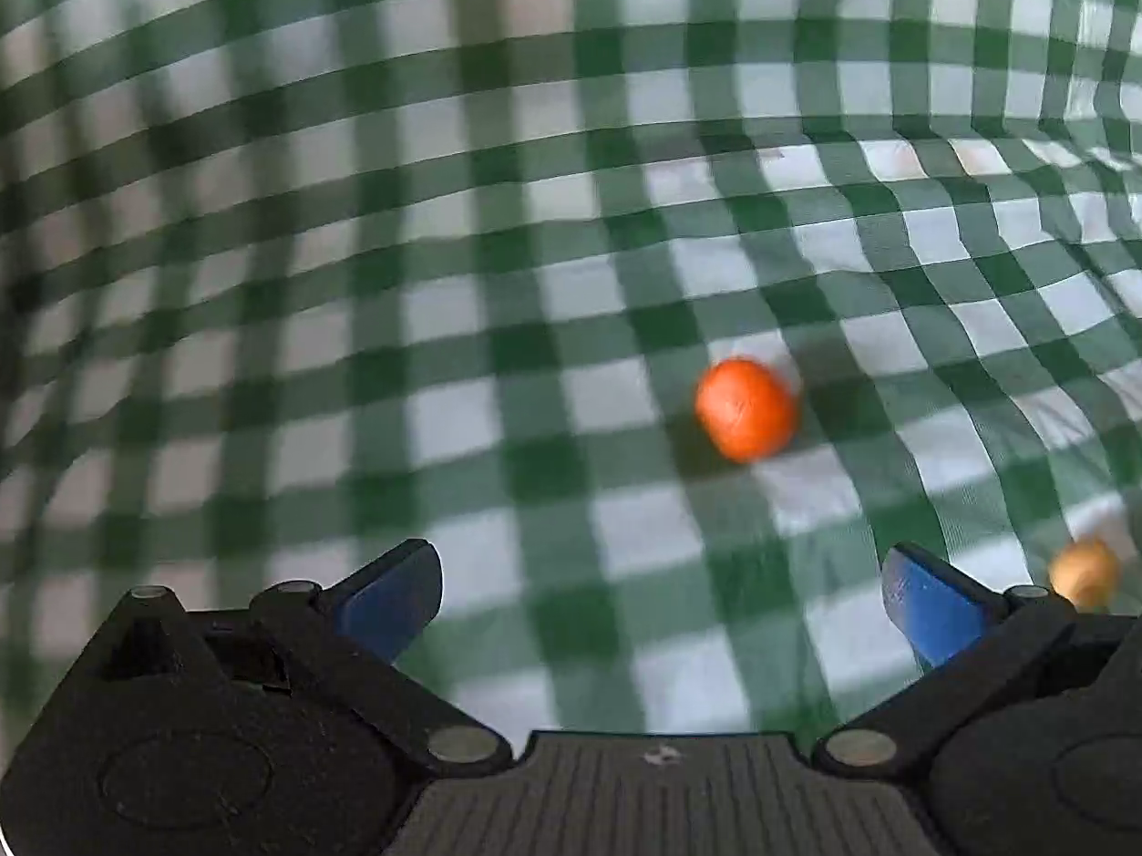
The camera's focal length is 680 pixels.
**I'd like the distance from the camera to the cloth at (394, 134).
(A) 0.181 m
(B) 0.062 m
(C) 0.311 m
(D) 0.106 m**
C

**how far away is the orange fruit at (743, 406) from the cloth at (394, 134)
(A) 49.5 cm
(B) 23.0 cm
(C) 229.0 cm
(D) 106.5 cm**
B

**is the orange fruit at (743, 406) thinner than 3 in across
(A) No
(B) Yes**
B

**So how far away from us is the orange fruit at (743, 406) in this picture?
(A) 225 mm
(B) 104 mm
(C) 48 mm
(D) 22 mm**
A

